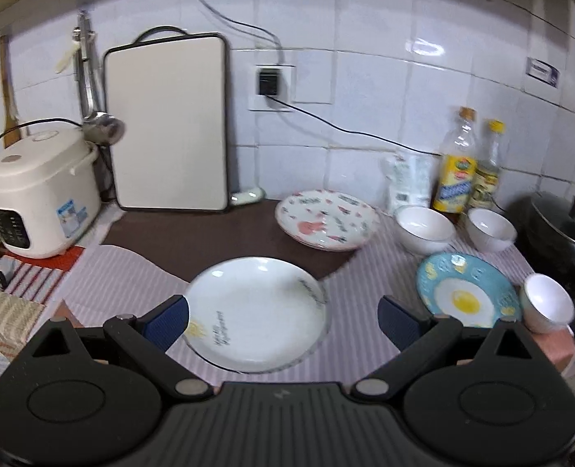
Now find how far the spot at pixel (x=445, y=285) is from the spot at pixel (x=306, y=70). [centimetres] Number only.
47.3
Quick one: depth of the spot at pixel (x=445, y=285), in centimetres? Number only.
47.6
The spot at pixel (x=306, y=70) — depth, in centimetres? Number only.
54.0
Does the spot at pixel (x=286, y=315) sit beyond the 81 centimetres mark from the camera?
No.
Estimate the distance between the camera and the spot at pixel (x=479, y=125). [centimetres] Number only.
57.3
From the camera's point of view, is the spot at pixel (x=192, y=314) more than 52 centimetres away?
No.
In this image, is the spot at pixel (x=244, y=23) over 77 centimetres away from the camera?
No.
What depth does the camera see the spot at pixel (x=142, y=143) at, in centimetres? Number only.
58.4
